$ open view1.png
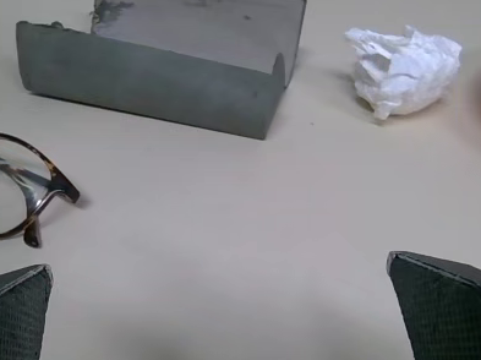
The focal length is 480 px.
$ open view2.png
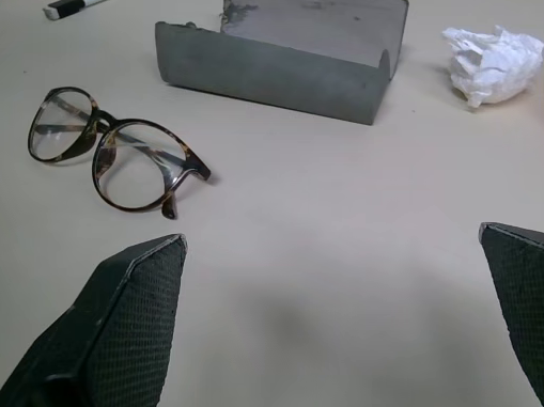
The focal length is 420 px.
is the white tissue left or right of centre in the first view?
Right.
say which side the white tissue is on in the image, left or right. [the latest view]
Right.
